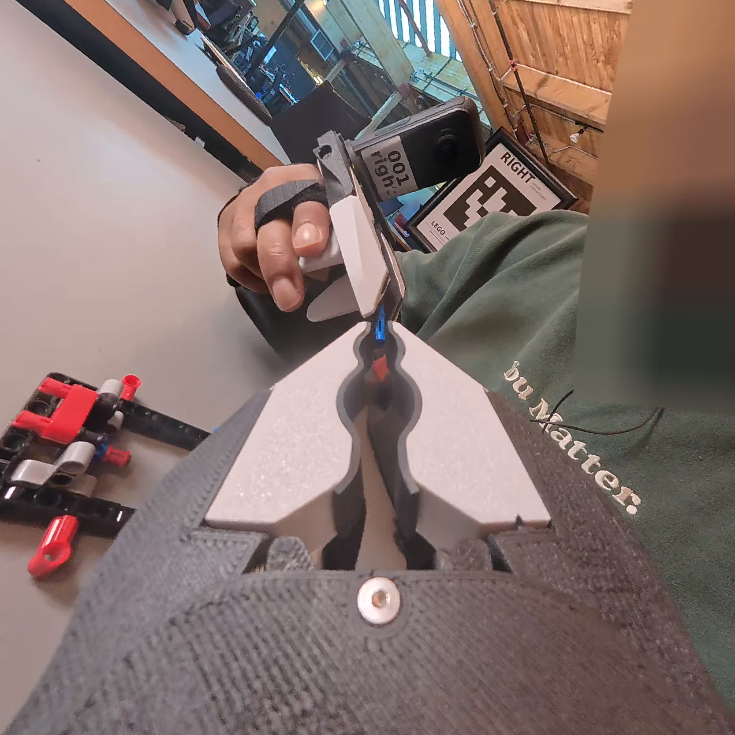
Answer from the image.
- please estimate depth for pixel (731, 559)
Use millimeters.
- Close to 181 mm.
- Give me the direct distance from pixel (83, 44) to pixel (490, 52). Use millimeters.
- 5676 mm or so.
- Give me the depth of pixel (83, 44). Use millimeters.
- Roughly 445 mm.
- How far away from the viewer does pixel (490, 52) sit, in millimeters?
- Roughly 4353 mm.
